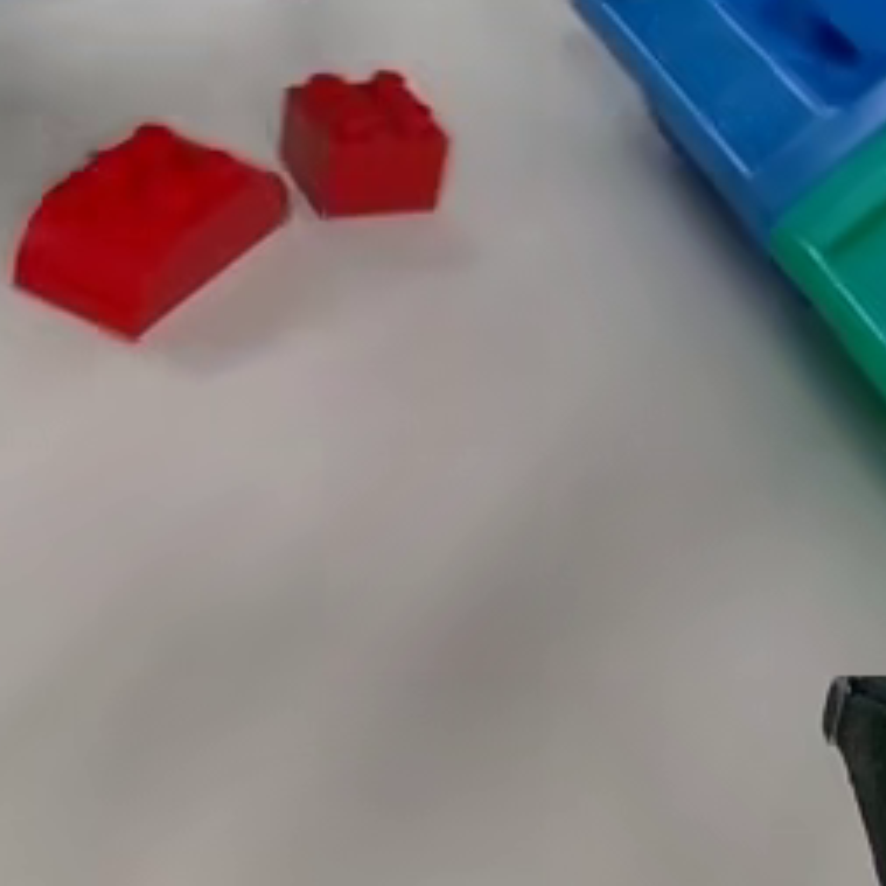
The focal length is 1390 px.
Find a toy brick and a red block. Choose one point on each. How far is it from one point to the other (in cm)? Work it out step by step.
Toy brick: pixel (365, 145), depth ≈ 31.4 cm
Red block: pixel (162, 208), depth ≈ 28.4 cm
Difference in the image plane ≈ 4.9 cm
Depth difference = 31.4 − 28.4 = 3.0 cm
Distance = √(difference in the image plane² + depth difference²) = √(4.9² + 3.0²) = 5.7 cm
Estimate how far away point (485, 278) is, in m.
0.319
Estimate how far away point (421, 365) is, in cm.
29.2
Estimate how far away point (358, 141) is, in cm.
31.4
